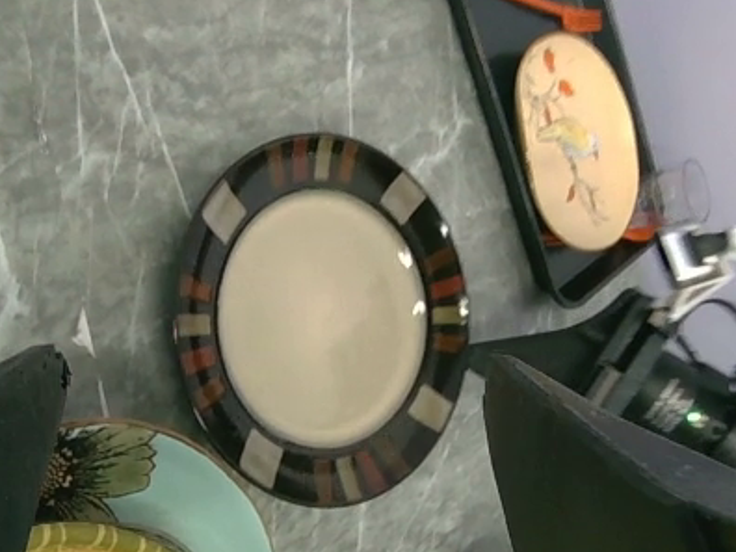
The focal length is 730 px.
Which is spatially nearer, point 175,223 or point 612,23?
point 175,223

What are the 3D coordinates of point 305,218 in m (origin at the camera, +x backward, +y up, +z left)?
(-0.459, 0.036, 0.040)

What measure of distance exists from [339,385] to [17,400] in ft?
1.160

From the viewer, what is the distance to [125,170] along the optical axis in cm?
39.4

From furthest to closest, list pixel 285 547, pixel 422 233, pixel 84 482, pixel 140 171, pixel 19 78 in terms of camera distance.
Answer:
1. pixel 422 233
2. pixel 285 547
3. pixel 140 171
4. pixel 19 78
5. pixel 84 482

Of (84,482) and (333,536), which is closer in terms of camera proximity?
(84,482)

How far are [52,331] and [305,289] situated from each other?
0.160 meters

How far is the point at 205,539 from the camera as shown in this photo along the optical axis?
0.344 metres

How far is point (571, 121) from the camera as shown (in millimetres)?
708

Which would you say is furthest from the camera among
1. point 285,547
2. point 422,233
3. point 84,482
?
point 422,233

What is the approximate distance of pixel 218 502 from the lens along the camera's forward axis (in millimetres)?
345

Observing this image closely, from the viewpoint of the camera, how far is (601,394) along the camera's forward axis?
452 millimetres

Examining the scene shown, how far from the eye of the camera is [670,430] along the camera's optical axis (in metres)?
0.453

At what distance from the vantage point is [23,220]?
0.353 meters

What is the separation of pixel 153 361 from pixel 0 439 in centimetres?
29.0

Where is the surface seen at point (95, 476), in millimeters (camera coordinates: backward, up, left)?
(-311, -89, 121)

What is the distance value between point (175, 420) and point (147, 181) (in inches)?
5.37

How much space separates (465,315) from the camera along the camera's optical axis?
507mm

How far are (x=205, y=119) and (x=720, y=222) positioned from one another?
574 mm

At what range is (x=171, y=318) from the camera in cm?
40.6

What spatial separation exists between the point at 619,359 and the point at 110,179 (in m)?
0.322

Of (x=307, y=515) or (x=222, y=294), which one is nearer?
(x=222, y=294)

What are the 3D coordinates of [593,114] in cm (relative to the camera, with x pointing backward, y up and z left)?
(-72.7, 15.7, -21.7)
